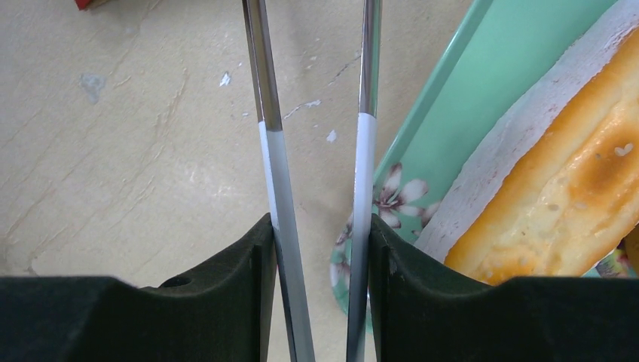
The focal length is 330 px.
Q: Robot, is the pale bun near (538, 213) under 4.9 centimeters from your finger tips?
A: no
